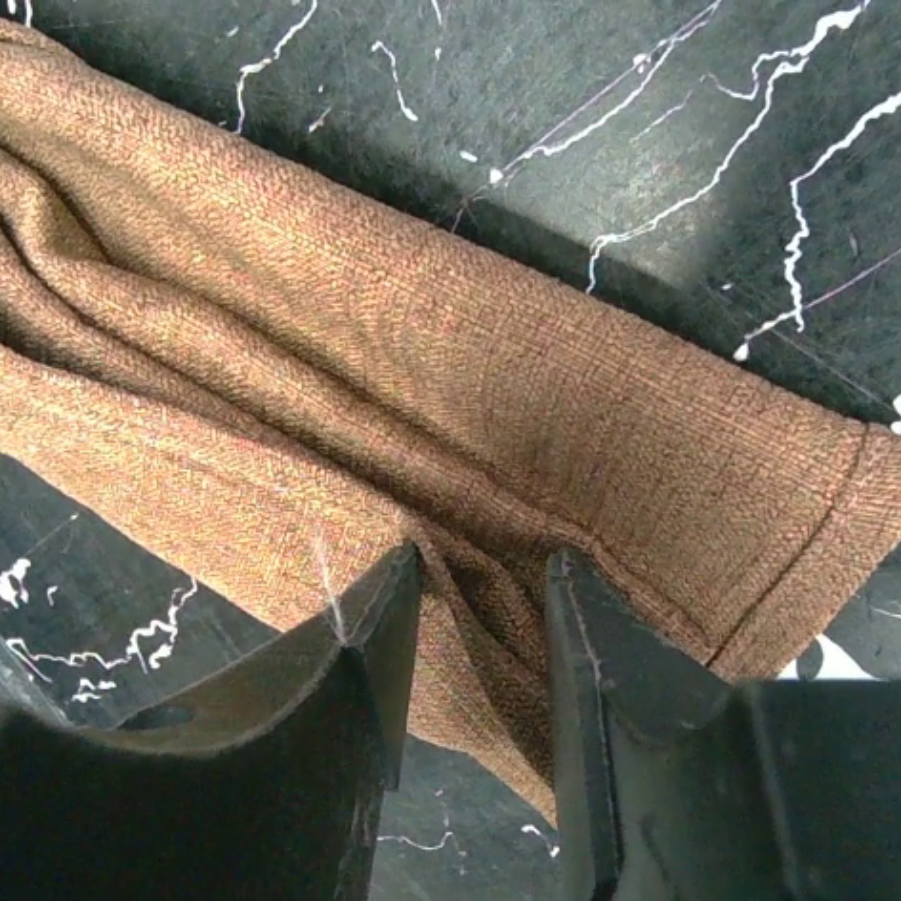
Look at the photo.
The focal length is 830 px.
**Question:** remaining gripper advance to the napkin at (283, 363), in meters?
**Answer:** 0.027 meters

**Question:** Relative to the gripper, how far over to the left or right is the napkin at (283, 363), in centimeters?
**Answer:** 3.4 centimeters to the left

